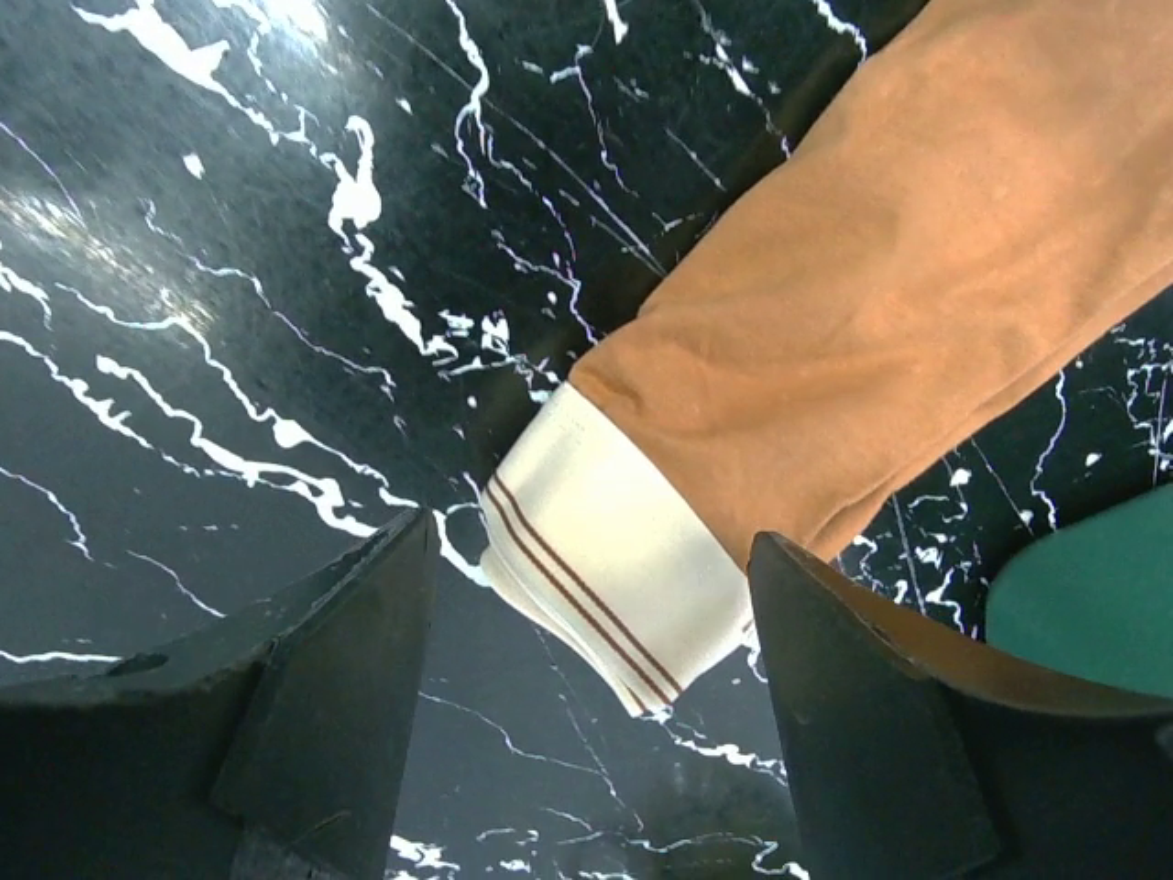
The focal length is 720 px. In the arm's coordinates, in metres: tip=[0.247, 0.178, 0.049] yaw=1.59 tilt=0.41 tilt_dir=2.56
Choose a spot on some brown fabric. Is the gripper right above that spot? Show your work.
Brown fabric: pixel (966, 219)
Going straight down, the gripper lands at: (581, 531)
Error right in the image: about 0.086 m
Error up in the image: about 0.056 m
Image right, in the arm's axes = (cos(yaw), sin(yaw)) = (cos(1.59), sin(1.59)) = (-0.019, 1.000)
Image up, in the arm's axes = (-sin(yaw), cos(yaw)) = (-1.000, -0.019)
Move = error right * image right + error up * image up = 0.086 * (-0.019, 1.000) + 0.056 * (-1.000, -0.019) = (-0.058, 0.085) m
New position = tip + move = (0.247, 0.178) + (-0.058, 0.085) = (0.189, 0.263) m
Length of the move = sqrt((-0.058)^2 + 0.085^2) = 0.103 m
Lined up (within 0.02 m)? 0.103 >= 0.02, so no
